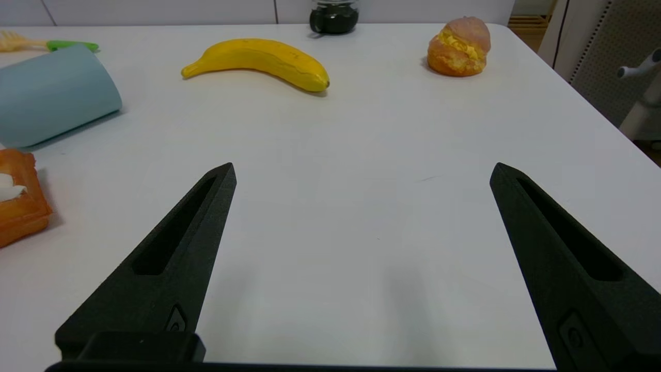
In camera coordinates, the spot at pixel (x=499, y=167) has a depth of 0.126 m.
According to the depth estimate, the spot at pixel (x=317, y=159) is 0.296 m from the camera.
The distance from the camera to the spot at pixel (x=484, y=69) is 0.428 m.
